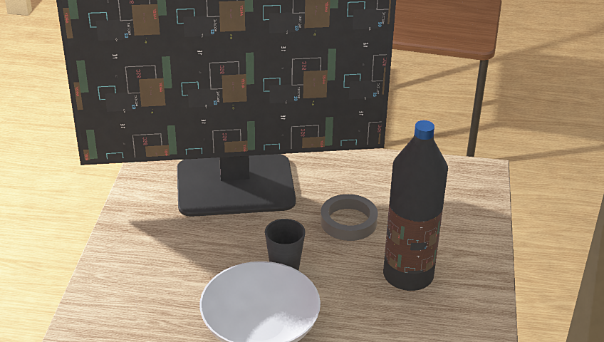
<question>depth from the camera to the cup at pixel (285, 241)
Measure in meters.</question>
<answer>~1.74 meters</answer>
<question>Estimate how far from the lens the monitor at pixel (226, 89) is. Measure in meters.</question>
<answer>~1.79 meters</answer>
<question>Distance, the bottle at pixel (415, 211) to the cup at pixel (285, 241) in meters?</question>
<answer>~0.25 meters</answer>
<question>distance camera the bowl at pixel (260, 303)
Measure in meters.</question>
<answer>~1.67 meters</answer>
